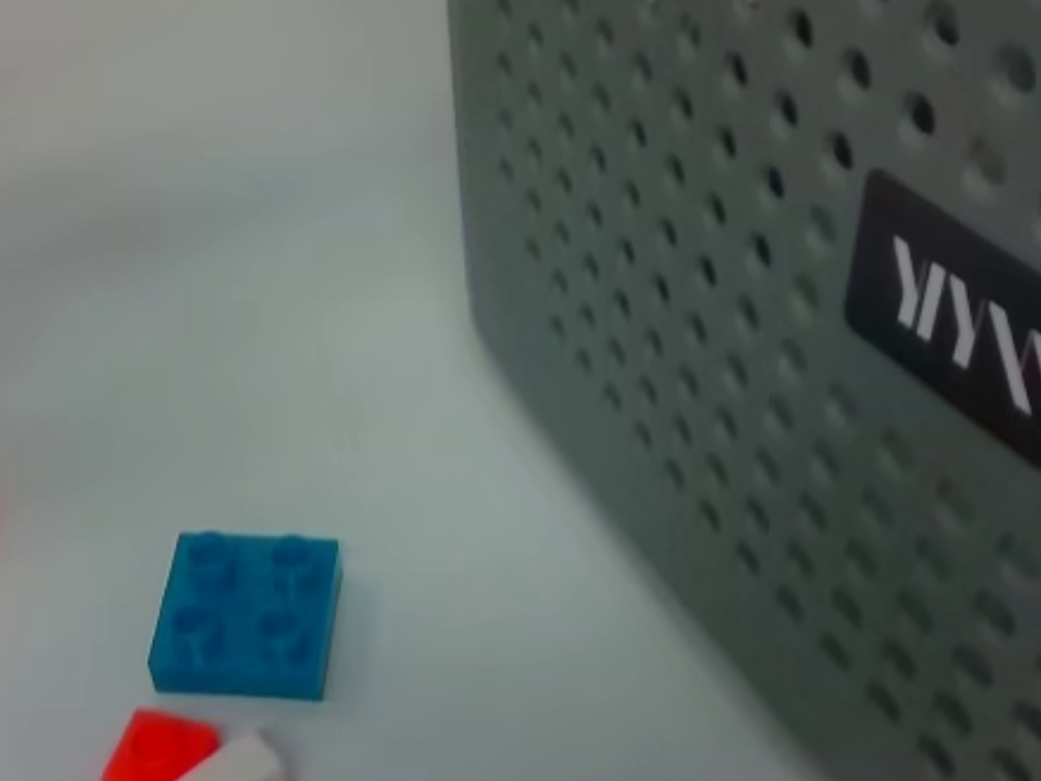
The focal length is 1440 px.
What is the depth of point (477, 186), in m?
0.25
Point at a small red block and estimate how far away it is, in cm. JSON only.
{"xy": [160, 746], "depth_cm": 24.4}
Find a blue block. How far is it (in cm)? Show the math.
Pixel: (246, 615)
Edge pixels: (160, 610), (332, 619)
Size in pixels = √((332 − 160)² + (619 − 610)²) = 172 px
Real size ≈ 3.1 cm
Distance = focal length × real size / size in pixels = 1440 × 3.1 / 172 = 26.0 cm
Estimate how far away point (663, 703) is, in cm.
25.1
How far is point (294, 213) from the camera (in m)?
0.35
